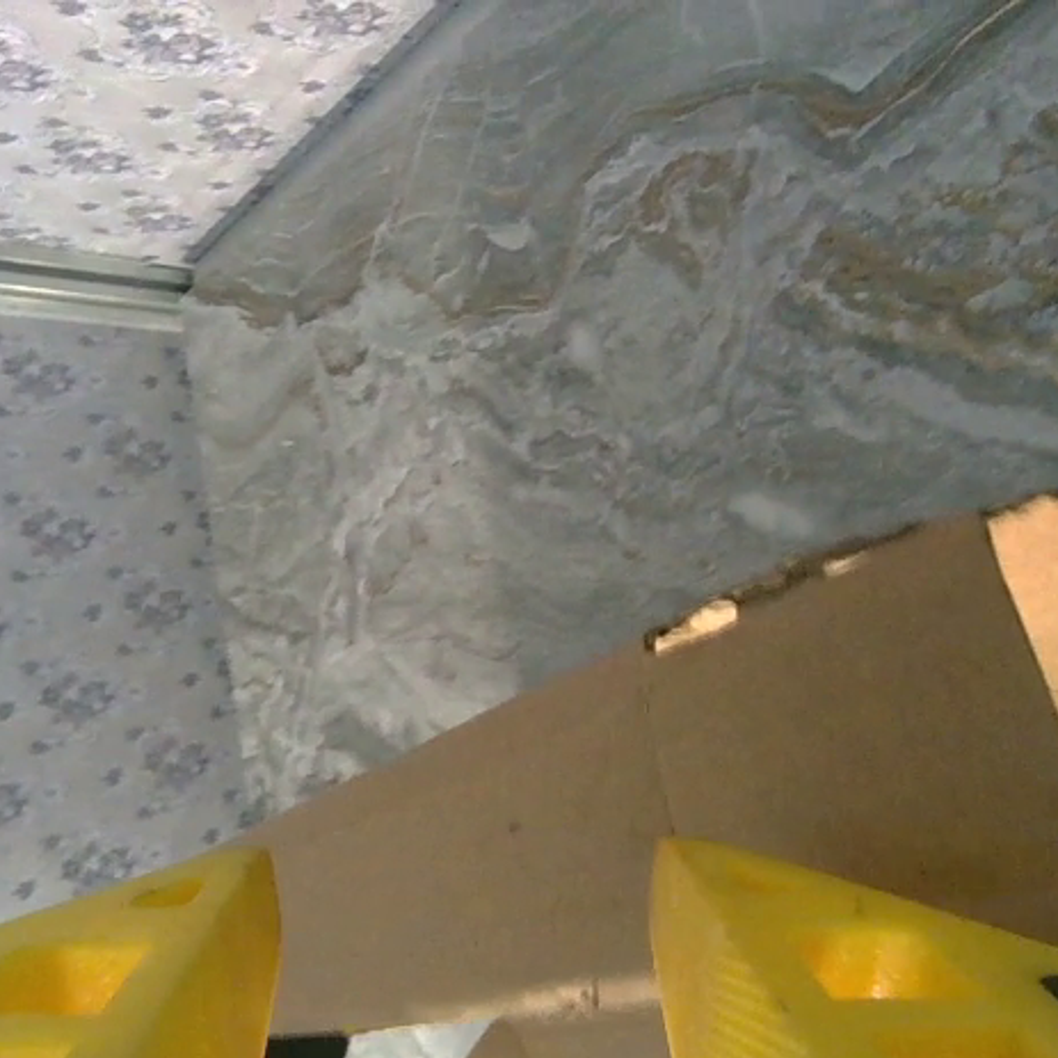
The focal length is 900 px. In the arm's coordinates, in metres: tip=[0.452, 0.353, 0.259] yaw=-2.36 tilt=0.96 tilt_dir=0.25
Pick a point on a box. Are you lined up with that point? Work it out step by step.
Box: at (846, 718)
Spot straight below the gripper: (694, 809)
Error right in the image ~ 0.019 m
Error up in the image ~ 0.015 m
Image right, in the arm's axes = (cos(yaw), sin(yaw)) = (cos(-2.36), sin(-2.36)) = (-0.710, -0.704)
Image up, in the arm's axes = (-sin(yaw), cos(yaw)) = (0.704, -0.710)
Move = error right * image right + error up * image up = 0.019 * (-0.710, -0.704) + 0.015 * (0.704, -0.710) = (-0.003, -0.024) m
Goal = tip + move = (0.452, 0.353) + (-0.003, -0.024) = (0.449, 0.329) m
Distance to move = sqrt((-0.003)**2 + (-0.024)**2) = 0.024 m
Lined up (within 0.02 m)? 0.024 >= 0.02, so no
